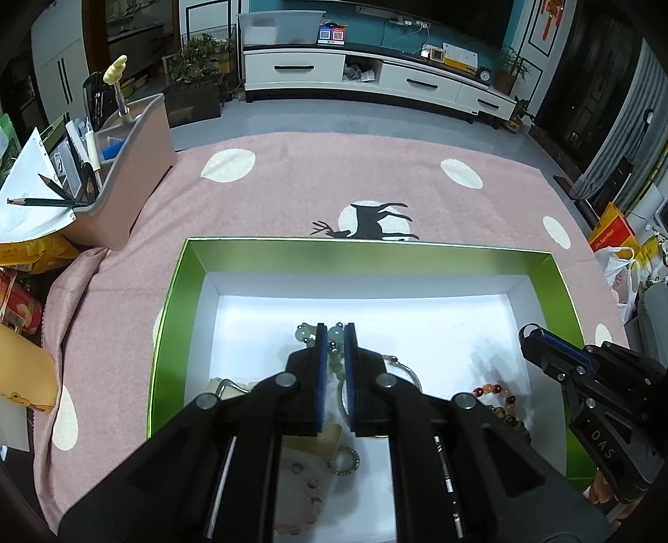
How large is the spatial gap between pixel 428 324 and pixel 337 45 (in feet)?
5.453

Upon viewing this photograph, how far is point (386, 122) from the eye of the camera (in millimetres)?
1344

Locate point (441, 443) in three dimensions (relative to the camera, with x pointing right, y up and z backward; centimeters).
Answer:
(3.5, -5.7, -6.2)

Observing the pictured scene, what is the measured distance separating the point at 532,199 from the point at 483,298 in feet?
0.904

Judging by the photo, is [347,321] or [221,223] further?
[221,223]

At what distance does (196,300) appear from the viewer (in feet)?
0.468

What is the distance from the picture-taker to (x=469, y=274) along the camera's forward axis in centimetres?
17.7

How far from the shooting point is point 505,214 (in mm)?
294

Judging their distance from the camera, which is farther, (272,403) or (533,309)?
(533,309)

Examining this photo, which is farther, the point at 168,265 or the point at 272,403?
the point at 168,265

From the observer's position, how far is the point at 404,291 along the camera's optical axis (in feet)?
0.630

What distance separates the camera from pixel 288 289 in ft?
0.594

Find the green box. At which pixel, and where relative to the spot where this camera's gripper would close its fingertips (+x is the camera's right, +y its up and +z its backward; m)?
[175, 284], offset (-0.083, 0.024, 0.014)

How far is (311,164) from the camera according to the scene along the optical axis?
29.3 centimetres

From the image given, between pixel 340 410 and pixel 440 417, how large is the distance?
101mm

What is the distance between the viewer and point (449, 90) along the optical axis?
4.416ft

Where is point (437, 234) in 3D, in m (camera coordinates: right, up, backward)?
(0.110, 0.032, -0.256)

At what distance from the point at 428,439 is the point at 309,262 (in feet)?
0.393
